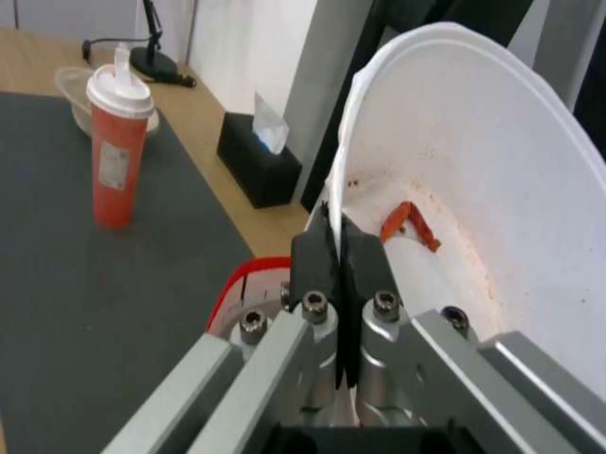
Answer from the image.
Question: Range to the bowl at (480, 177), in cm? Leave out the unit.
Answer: 21.3

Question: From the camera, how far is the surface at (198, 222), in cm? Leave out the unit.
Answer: 64.9

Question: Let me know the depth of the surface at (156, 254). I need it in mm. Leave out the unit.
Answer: 550

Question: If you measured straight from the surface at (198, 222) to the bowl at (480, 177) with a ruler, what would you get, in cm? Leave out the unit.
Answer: 55.7

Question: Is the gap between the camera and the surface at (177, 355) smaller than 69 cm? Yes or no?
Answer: yes

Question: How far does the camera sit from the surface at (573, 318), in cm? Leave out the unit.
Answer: 18.6

